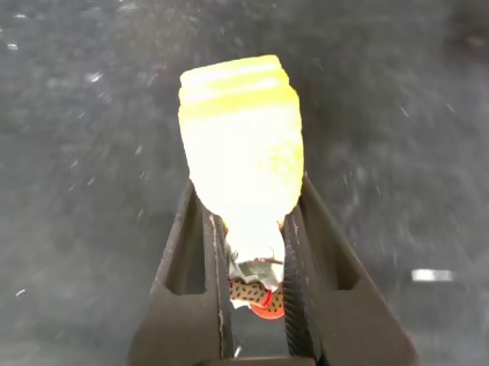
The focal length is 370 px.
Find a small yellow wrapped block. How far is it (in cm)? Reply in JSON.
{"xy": [241, 134], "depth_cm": 8.2}
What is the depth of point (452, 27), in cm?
14.1
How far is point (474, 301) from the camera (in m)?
0.221
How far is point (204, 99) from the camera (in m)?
0.085
